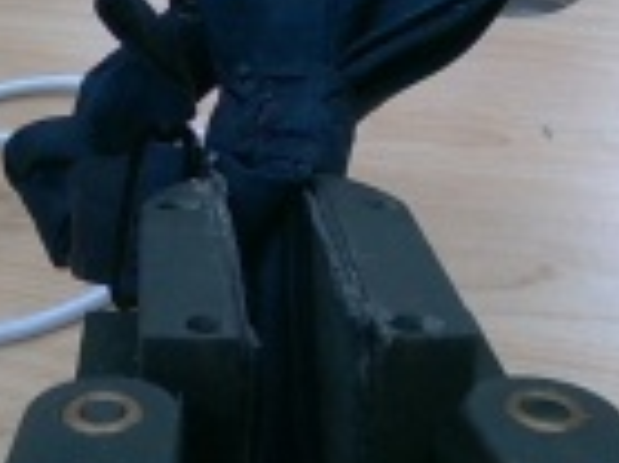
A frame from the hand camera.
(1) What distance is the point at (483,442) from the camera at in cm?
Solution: 6.8 cm.
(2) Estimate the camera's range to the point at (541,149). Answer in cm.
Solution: 31.4 cm.
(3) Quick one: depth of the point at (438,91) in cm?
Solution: 34.3 cm.
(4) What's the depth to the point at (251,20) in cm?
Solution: 11.1 cm.
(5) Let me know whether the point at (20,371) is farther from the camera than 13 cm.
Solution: Yes.
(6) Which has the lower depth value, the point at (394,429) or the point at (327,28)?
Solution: The point at (394,429).
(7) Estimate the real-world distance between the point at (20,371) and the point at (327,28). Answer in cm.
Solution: 17.7 cm.
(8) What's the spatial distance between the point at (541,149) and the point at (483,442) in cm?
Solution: 25.7 cm.
